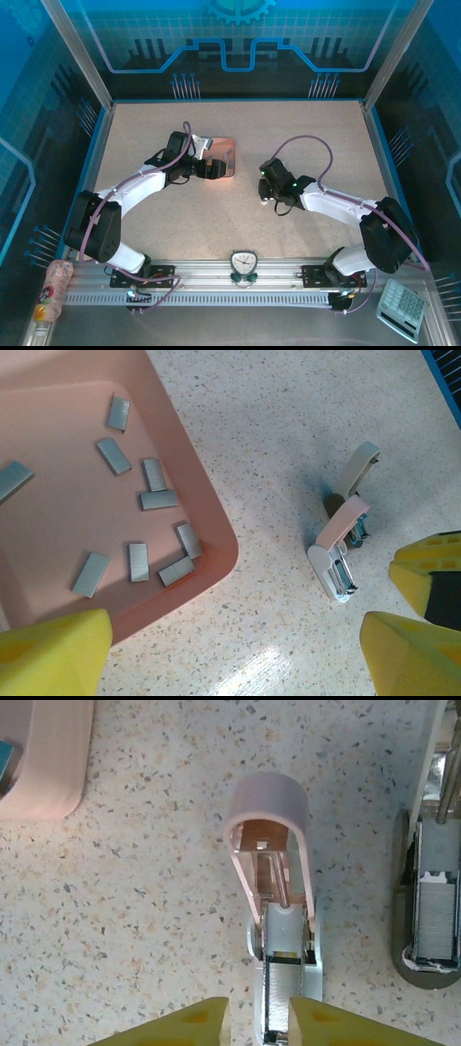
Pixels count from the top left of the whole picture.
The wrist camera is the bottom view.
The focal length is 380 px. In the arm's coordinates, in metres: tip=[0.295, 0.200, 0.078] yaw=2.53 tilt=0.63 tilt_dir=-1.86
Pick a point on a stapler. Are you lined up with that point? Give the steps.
Stapler: pixel (271, 812)
Spot straight below the gripper: (292, 983)
Gap right in the picture ~ 0.004 m
Gap up in the picture ~ 0.049 m
Picture right, in the arm's axes = (cos(yaw), sin(yaw)) = (cos(2.53), sin(2.53)) = (-0.819, 0.574)
Picture up, in the arm's axes = (-sin(yaw), cos(yaw)) = (-0.574, -0.819)
Move = gap right * picture right + gap up * picture up = 0.004 * (-0.819, 0.574) + 0.049 * (-0.574, -0.819) = (-0.031, -0.038) m
Target = tip + move = (0.295, 0.200) + (-0.031, -0.038) = (0.264, 0.162) m
Length of the move = sqrt((-0.031)**2 + (-0.038)**2) = 0.049 m
Lined up (within 0.02 m)? 0.049 >= 0.02, so no
